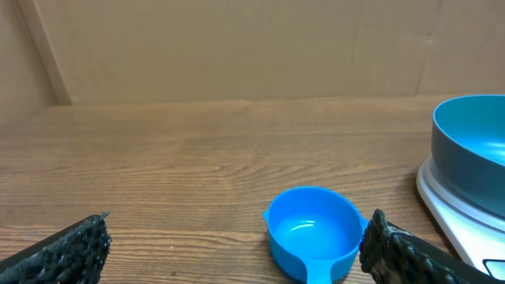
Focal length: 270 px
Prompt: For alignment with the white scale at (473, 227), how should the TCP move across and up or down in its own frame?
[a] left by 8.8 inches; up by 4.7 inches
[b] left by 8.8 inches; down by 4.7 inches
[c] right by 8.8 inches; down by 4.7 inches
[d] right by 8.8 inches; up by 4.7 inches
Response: c

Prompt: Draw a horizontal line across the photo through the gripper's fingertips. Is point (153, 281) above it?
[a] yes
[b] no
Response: b

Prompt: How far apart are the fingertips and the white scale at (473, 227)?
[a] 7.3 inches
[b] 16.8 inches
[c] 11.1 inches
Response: c

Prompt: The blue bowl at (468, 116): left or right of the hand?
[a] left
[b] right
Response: b

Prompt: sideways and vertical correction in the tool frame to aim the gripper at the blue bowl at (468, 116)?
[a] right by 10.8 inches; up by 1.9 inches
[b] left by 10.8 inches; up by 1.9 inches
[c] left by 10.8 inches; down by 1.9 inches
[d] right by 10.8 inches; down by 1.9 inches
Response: d

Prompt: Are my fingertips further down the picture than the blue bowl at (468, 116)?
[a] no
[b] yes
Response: b

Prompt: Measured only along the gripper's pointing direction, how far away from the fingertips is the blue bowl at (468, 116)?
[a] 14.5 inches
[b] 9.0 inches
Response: b

